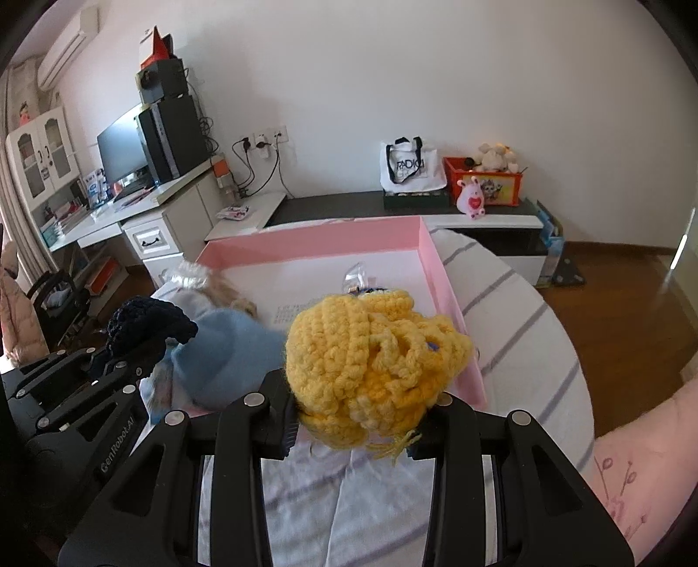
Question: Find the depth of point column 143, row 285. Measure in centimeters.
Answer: about 178.8 centimeters

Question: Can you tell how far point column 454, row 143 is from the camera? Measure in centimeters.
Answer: about 105.0 centimeters

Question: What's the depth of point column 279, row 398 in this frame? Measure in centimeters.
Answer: about 8.9 centimeters

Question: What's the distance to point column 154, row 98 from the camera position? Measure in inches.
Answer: about 28.1 inches

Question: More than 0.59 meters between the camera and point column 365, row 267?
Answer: no

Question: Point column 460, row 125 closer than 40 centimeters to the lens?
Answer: no

